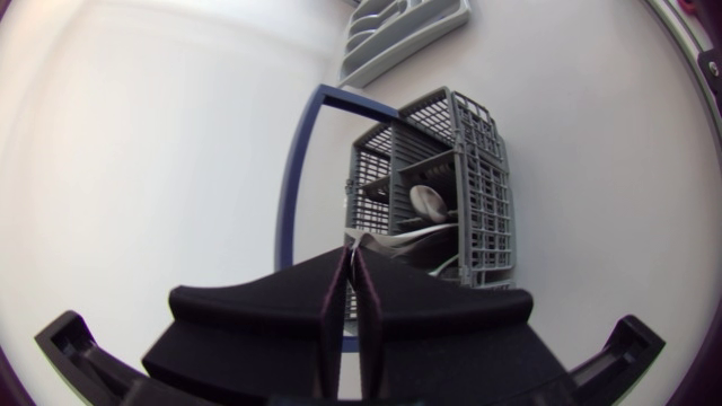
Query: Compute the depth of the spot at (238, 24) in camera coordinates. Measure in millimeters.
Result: The depth is 757 mm.
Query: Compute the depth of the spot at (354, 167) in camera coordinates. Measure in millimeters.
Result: The depth is 305 mm.
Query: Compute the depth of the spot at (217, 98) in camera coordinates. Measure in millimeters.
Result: The depth is 683 mm.
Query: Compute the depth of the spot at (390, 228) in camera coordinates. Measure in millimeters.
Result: The depth is 221 mm.
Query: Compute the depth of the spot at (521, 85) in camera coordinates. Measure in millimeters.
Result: The depth is 244 mm.
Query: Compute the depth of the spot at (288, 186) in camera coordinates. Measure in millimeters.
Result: The depth is 172 mm.
